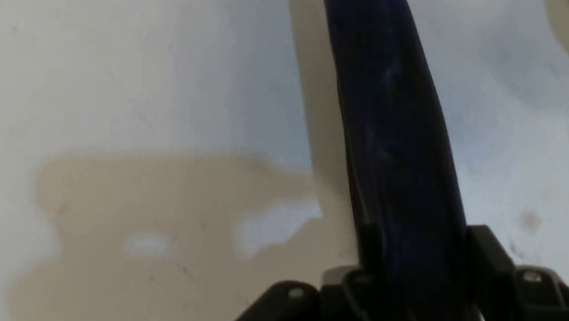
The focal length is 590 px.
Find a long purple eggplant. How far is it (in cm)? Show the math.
Location: (401, 170)
Opposite edges: (346, 144), (445, 124)
Apparent span = √((445 − 346)² + (144 − 124)²) = 101 px
True span ≈ 3.0 cm
Distance from the camera = focal length × true span ÷ apparent span = 590 × 3.0 ÷ 101 = 17.5 cm
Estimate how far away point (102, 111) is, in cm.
24.5
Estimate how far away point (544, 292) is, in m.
0.128
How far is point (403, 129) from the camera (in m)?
0.176
